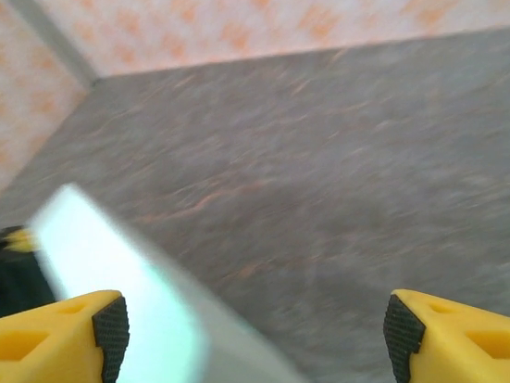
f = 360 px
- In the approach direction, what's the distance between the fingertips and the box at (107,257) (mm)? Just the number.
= 65
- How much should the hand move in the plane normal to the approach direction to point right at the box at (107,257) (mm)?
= left by 69 / down by 38
